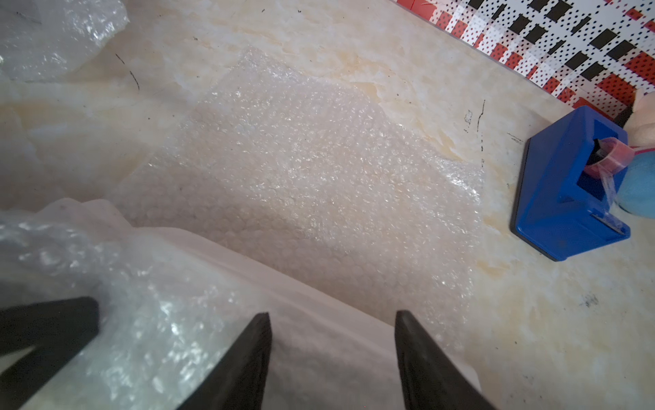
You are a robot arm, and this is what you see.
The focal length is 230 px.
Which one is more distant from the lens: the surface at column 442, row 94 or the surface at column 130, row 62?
The surface at column 442, row 94.
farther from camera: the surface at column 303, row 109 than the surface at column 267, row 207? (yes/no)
Yes.
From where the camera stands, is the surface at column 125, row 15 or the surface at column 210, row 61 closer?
The surface at column 125, row 15.
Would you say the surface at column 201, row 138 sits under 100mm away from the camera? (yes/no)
No.
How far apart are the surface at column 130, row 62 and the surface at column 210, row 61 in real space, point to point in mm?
74mm.
